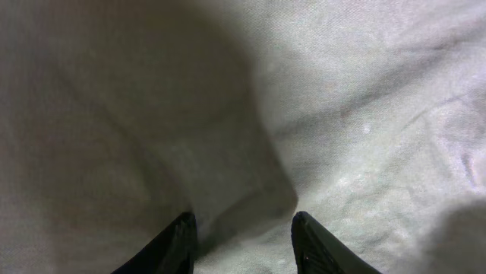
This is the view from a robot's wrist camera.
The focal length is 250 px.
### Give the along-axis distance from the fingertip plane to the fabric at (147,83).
The approach depth from the fingertips to the fabric at (147,83) is about 1.7 cm.

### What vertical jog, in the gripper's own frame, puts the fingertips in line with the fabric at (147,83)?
In the gripper's own frame, the vertical correction needed to align with the fabric at (147,83) is 5.1 cm up.

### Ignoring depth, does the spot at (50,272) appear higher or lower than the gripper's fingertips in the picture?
The spot at (50,272) is lower in the picture.

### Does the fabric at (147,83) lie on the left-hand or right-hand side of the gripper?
Compared with the jaws, the fabric at (147,83) is off to the left.

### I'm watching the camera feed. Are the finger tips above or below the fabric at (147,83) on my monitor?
In the frame, the finger tips are below the fabric at (147,83).

